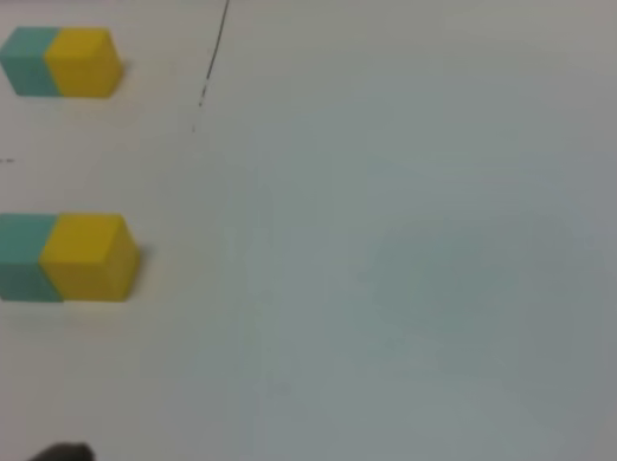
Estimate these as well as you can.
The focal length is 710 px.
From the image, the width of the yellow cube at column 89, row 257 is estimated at 60 millimetres.
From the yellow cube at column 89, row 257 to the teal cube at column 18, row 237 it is 51 millimetres.
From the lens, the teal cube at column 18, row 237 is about 440 millimetres away.
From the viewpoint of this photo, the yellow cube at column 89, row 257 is 427 millimetres away.
